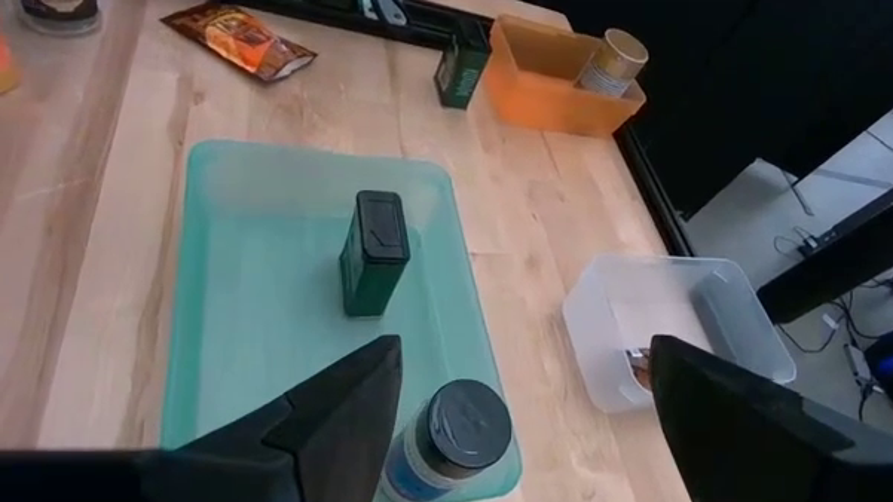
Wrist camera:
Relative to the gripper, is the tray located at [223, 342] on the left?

yep

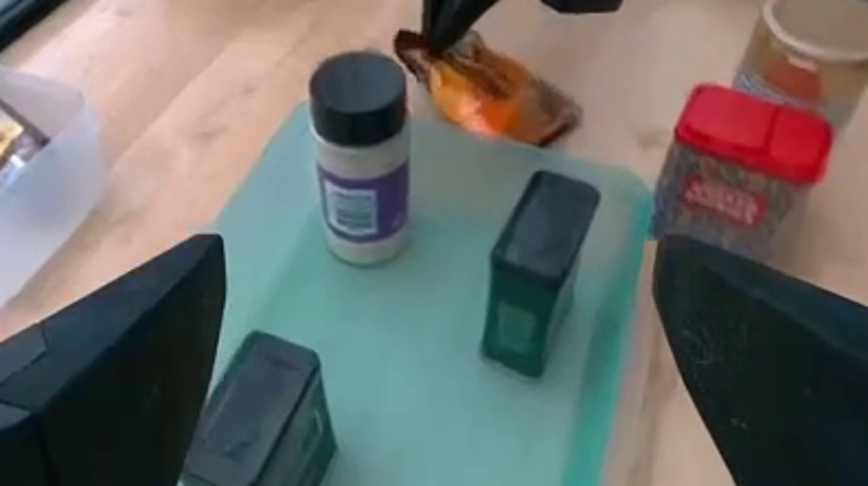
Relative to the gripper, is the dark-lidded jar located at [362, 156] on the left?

yep

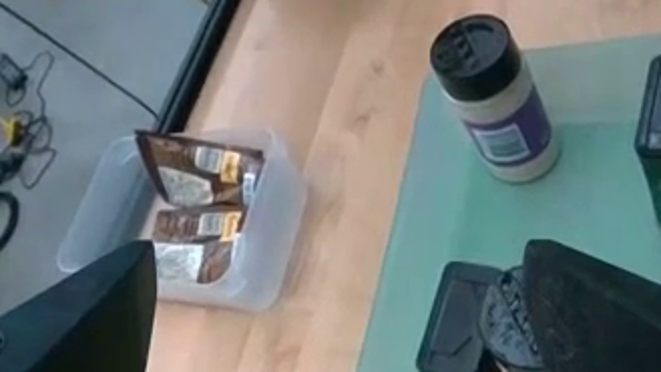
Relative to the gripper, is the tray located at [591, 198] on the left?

nope

